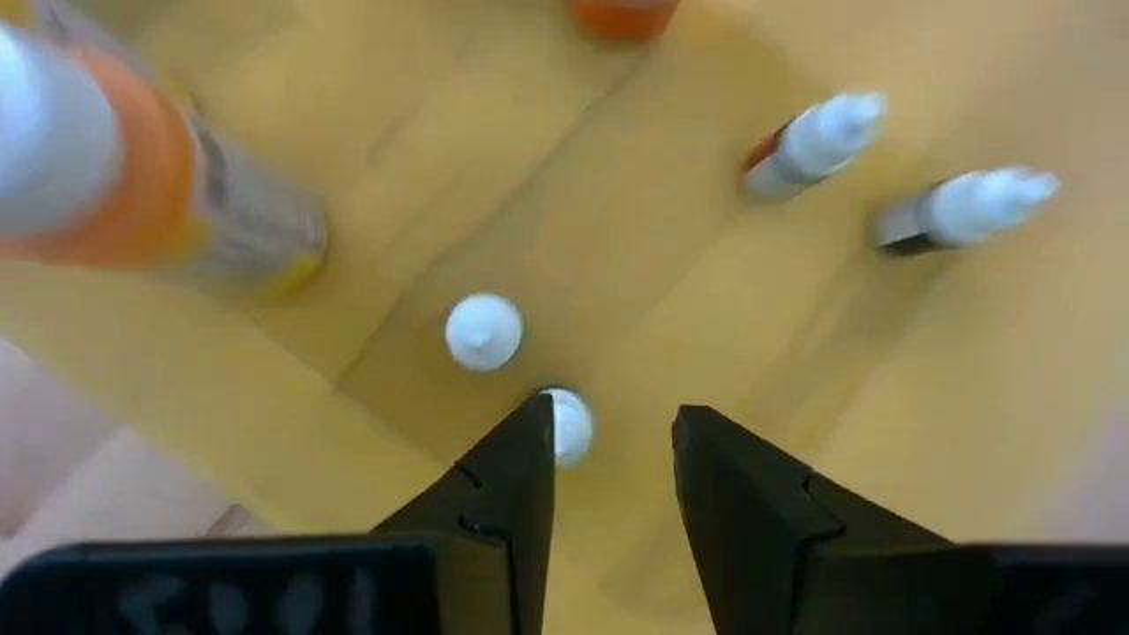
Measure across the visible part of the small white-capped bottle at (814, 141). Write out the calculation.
True span ≈ 1.7 cm
Opposite edges: (798, 117), (834, 171)
Apparent span = √((834 − 798)² + (171 − 117)²) = 65 px
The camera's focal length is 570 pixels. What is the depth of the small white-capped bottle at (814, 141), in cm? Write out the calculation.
Depth = focal length × true span / apparent span = 570 × 1.7 / 65 = 14.9 cm
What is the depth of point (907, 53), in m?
0.184
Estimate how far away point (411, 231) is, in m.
0.169
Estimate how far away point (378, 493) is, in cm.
16.5
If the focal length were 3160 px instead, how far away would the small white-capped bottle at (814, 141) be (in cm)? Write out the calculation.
Depth = focal length × true span / apparent span = 3160 × 1.7 / 65 = 82.6 cm
